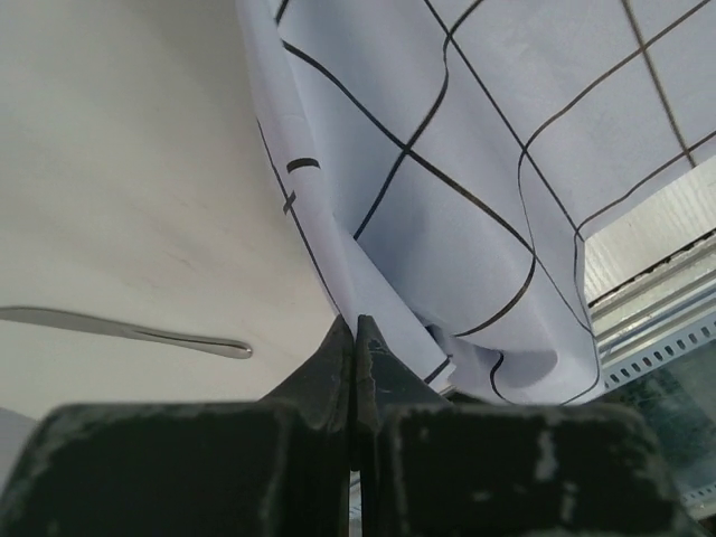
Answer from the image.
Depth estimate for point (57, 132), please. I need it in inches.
10 in, roughly.
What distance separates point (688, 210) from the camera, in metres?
That's 0.31 m.
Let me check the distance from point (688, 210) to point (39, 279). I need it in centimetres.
Roughly 47 cm.
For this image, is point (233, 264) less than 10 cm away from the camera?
no
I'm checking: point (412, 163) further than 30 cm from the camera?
no
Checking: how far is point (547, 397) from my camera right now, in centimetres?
I'd say 24 cm.
